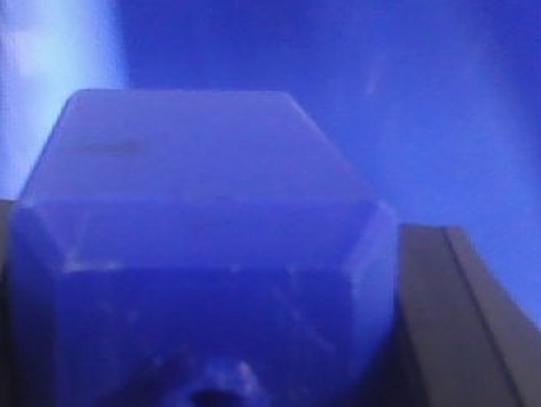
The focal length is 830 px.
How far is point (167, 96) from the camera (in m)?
0.13
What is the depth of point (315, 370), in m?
0.08
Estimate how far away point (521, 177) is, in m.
0.38
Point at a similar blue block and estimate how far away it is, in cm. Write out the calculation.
Location: (204, 254)
Endpoints: (14, 311), (390, 311)
Size in pixels = 390 - 14 = 376 px
Actual size ≈ 4.0 cm
Distance from the camera = focal length * actual size / size in pixels = 830 * 4.0 / 376 = 8.8 cm
